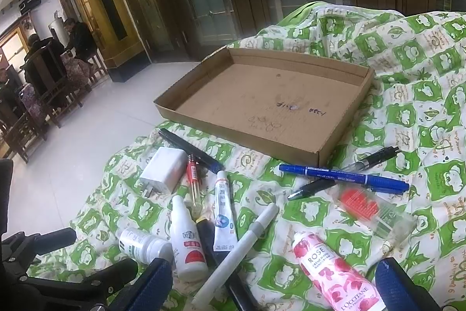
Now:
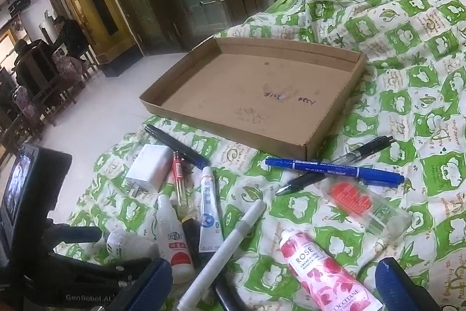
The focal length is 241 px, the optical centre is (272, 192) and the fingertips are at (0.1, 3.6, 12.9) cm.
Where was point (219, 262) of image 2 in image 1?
[233, 261]
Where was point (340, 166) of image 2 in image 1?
[350, 174]
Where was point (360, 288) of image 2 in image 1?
[369, 286]
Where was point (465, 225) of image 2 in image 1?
out of view
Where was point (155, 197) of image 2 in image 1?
[169, 198]
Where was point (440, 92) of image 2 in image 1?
[444, 106]
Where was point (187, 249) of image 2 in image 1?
[201, 248]
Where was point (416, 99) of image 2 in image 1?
[421, 112]
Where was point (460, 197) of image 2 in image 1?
[462, 201]
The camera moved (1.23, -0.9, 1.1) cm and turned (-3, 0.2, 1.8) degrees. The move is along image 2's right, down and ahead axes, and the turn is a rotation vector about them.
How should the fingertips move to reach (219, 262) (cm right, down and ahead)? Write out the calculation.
Match in image 1: (233, 261)
Lens distortion: too large to triangulate
Estimated depth ~ 19.5 cm
Right of the camera ~ -4.5 cm
Down from the camera ~ 6.0 cm
Offset = (right, down, depth) - fingertips = (-4.5, 6.0, 19.5) - (0.1, 3.6, 12.9) = (-4.6, 2.4, 6.6) cm
Between the fingers? no
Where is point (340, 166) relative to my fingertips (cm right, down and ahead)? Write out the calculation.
Match in image 1: (350, 174)
Lens distortion: small
Corrected for the turn = (350, 174) rotated by (3, -0.2, -1.8) degrees = (349, 159)
Disparity in x = 349 - 340 = 9 px, too small to triangulate
Estimated depth ~ 22.3 cm
Right of the camera ~ 6.5 cm
Down from the camera ~ -2.4 cm
Offset = (right, down, depth) - fingertips = (6.5, -2.4, 22.3) - (0.1, 3.6, 12.9) = (6.4, -6.0, 9.4) cm
Between the fingers? no
